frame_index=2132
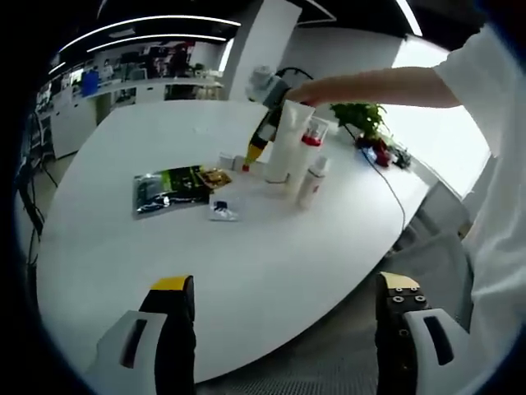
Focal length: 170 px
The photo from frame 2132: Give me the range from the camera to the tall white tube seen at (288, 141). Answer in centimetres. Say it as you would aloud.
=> Twenty-eight centimetres.
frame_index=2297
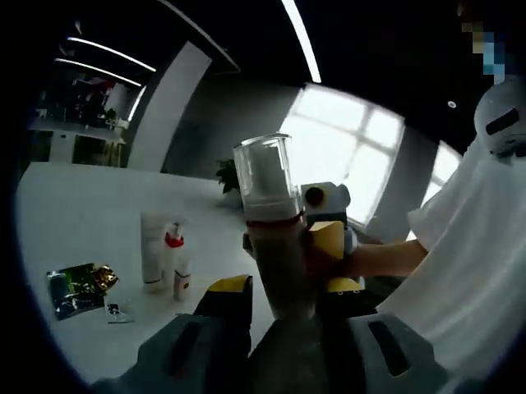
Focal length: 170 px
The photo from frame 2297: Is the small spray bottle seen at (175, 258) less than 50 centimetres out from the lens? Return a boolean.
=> True
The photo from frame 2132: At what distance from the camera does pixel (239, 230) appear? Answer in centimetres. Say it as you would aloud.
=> Twenty-six centimetres.
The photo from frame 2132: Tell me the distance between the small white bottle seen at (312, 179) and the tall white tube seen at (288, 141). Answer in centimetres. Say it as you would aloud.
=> Eight centimetres.
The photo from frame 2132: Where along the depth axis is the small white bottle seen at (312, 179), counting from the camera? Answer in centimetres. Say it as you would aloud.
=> Thirty-one centimetres.
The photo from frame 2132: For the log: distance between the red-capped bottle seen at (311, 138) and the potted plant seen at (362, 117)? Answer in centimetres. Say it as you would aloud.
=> Seventy-five centimetres.
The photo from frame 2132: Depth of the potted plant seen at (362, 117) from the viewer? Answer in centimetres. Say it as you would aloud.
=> Eighty-two centimetres.
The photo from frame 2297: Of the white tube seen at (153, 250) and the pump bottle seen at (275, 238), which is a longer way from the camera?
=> The white tube.
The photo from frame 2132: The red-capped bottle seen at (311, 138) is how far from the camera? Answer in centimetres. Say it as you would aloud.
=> Thirty-one centimetres.
